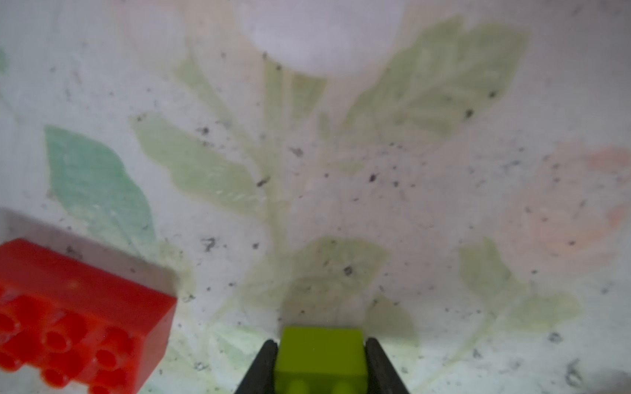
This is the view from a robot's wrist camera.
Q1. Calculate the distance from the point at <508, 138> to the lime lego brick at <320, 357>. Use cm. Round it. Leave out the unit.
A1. 9

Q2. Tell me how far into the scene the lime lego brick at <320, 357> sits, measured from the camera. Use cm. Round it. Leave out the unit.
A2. 8

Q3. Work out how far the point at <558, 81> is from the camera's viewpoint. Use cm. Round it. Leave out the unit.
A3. 7

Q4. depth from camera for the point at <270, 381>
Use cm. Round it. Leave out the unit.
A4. 8

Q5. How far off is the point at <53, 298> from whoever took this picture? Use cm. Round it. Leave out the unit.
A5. 8

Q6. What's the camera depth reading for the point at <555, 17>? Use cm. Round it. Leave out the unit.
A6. 7

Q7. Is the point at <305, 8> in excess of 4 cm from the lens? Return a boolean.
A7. true

